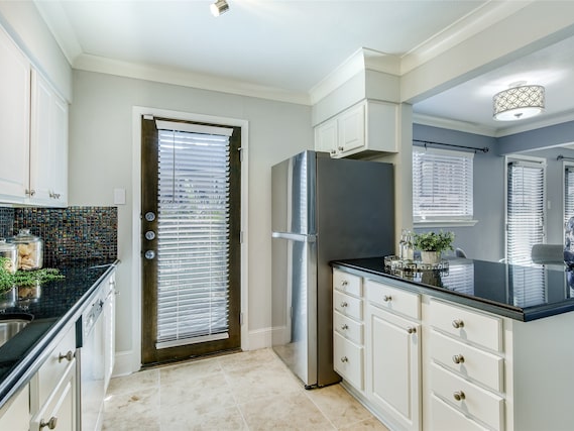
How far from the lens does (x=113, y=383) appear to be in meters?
2.36

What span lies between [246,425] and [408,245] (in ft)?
4.82

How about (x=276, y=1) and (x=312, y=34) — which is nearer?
(x=276, y=1)

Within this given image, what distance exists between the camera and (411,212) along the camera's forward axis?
2.59 m

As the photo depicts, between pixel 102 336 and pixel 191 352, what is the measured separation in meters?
1.06

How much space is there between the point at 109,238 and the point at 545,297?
107 inches

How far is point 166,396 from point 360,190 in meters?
2.00

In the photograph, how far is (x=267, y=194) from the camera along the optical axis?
9.75ft

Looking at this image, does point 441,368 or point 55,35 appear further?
point 55,35

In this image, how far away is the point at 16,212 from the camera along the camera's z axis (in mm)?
2215

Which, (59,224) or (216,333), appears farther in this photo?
(216,333)

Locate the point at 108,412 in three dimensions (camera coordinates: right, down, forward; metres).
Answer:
(-1.12, 1.23, 1.99)

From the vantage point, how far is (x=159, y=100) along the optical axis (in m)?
2.64

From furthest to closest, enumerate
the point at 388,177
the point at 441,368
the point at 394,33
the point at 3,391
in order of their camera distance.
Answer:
the point at 388,177 > the point at 394,33 > the point at 441,368 > the point at 3,391

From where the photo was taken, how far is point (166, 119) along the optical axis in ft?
8.70

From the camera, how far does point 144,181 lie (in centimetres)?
256

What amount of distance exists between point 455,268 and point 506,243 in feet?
10.6

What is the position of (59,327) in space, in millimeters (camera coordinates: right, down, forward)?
(-745, 366, 1041)

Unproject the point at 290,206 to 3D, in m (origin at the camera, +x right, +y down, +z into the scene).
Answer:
(0.03, -0.07, 2.53)

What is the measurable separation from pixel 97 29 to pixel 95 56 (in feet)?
1.28

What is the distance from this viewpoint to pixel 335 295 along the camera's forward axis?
2277 millimetres

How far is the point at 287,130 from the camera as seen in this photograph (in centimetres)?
309

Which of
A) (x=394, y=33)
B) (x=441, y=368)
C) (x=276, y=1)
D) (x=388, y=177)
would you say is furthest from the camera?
(x=388, y=177)
